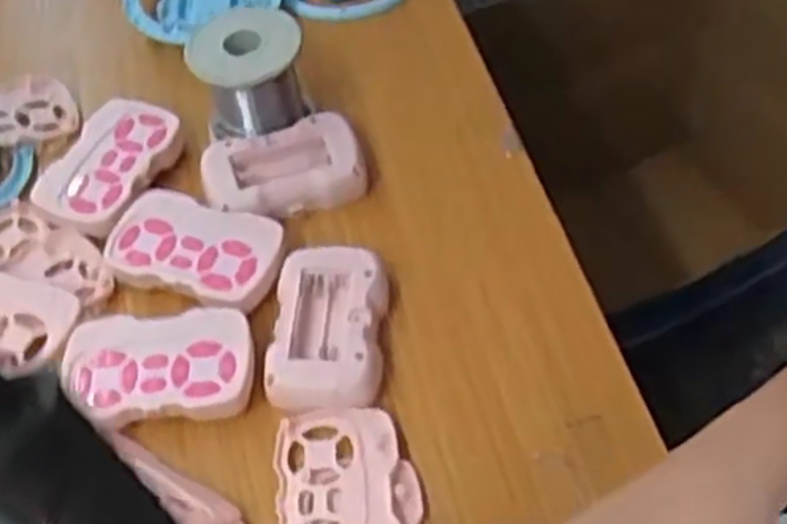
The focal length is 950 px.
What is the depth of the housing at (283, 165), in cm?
51.6
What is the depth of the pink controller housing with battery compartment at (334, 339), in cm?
45.9
